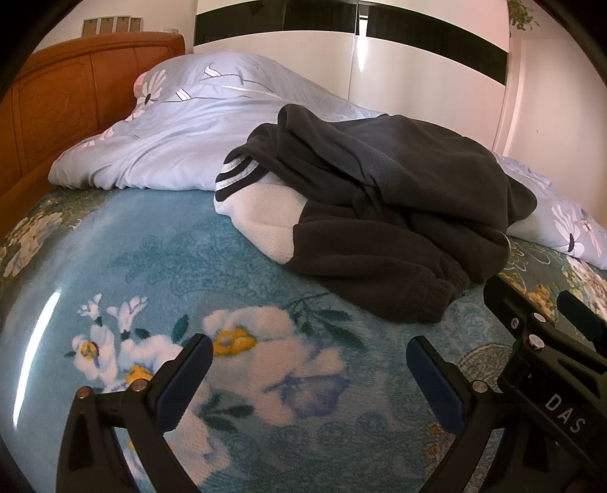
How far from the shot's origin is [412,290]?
15.6 centimetres

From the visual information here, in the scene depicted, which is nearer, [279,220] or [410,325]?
[410,325]

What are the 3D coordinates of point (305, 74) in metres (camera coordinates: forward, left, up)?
(1.011, 0.001, 1.088)

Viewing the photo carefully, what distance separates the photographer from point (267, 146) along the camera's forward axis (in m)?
0.222

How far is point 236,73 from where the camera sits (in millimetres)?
478

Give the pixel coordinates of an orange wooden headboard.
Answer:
(57, 102)

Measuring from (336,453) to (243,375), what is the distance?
6.6cm

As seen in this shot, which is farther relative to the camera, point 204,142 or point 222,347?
point 204,142

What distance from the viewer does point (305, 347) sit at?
0.447 feet

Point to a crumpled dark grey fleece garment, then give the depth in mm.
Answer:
(379, 197), 196 mm

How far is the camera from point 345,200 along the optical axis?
21.4cm

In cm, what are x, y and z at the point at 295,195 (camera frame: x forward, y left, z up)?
(22.5, 1.0, 7.0)

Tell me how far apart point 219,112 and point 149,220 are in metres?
0.339

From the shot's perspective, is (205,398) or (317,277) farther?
(317,277)

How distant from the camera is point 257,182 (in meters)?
0.222

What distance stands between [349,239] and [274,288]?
0.067 metres

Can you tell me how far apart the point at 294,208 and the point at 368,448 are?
198 millimetres

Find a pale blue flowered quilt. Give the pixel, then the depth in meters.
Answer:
(197, 129), 0.350 meters

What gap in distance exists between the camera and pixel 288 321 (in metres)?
0.149

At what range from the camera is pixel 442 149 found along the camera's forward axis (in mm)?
196
